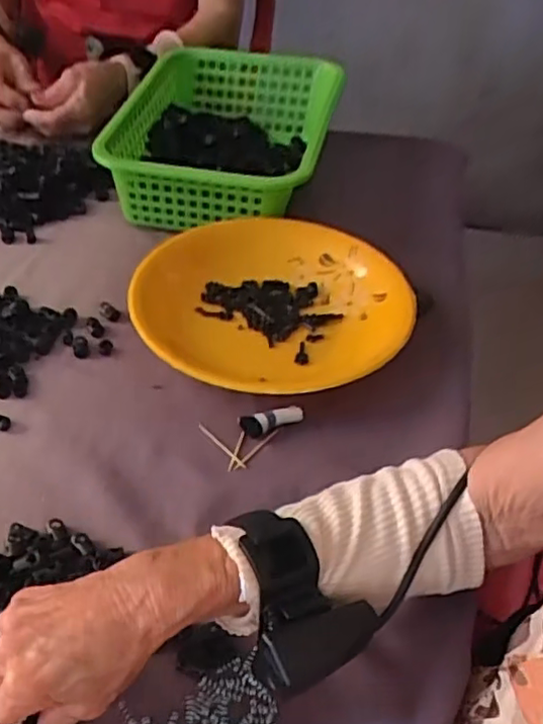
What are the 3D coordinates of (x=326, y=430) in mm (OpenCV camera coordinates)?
(42, 62, 531)

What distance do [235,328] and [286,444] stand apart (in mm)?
147

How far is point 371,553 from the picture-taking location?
1.122 ft

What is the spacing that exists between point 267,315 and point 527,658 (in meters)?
0.409

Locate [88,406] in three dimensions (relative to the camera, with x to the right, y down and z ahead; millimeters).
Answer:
(-157, 40, 525)

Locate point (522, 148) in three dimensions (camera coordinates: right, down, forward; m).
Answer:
(0.507, -0.400, 1.677)

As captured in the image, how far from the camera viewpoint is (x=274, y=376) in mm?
559

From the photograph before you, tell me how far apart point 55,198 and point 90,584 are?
568 millimetres

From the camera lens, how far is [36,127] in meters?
0.851

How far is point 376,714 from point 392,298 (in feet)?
1.246

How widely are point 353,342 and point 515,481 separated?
0.284m

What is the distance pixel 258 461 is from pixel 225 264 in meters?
0.241

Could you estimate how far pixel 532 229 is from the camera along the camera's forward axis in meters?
1.868

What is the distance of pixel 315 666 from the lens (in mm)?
308

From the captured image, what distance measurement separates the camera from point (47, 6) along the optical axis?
1049 mm

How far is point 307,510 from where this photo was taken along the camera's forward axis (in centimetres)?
35.1

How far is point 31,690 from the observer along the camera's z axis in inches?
10.05

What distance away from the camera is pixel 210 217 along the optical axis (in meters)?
0.729
